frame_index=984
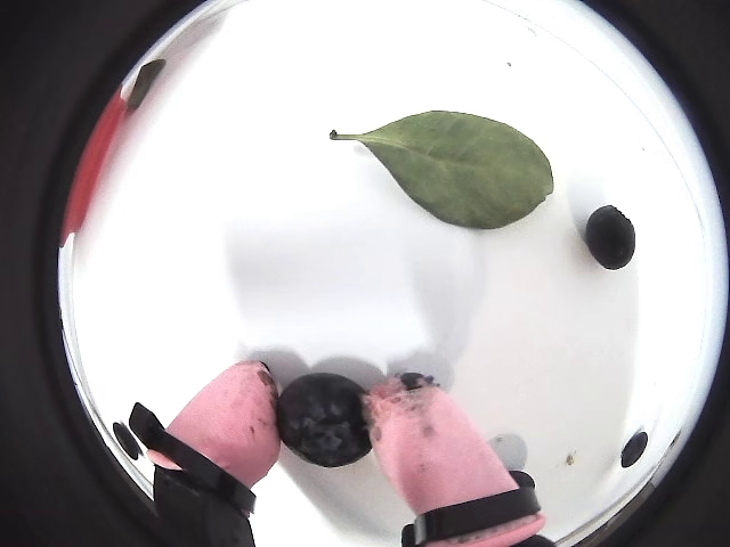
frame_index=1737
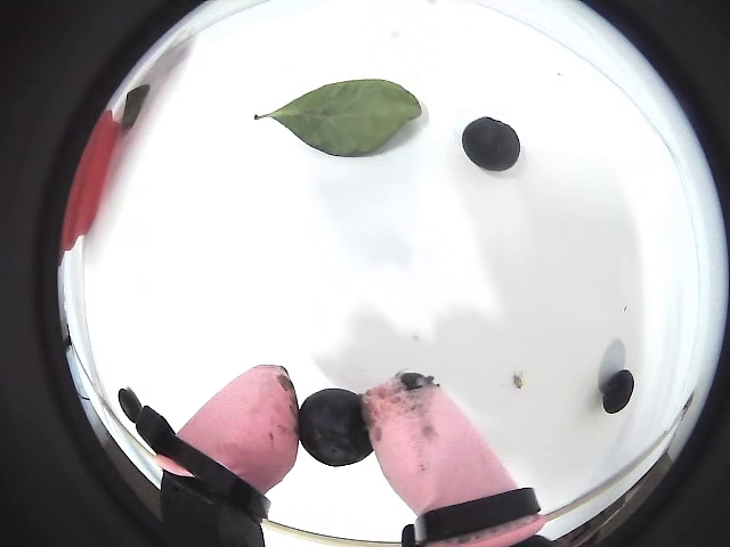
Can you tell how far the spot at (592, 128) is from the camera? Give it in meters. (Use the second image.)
0.151 meters
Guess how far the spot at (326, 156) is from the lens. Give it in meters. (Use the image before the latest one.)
0.122 meters
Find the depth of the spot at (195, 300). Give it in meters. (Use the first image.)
0.119 meters
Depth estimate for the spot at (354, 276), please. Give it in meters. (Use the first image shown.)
0.120 meters
